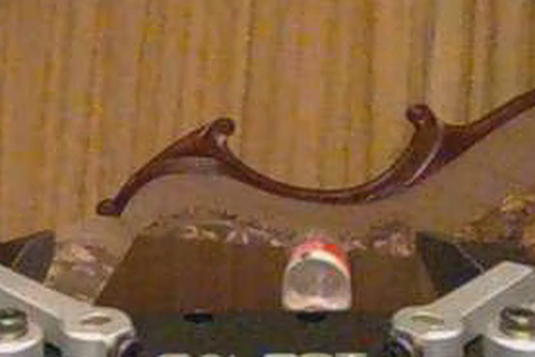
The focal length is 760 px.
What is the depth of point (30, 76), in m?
2.69
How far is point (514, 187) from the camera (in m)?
2.00
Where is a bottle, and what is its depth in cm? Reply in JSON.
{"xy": [318, 272], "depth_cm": 71.5}
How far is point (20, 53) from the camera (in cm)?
269.2
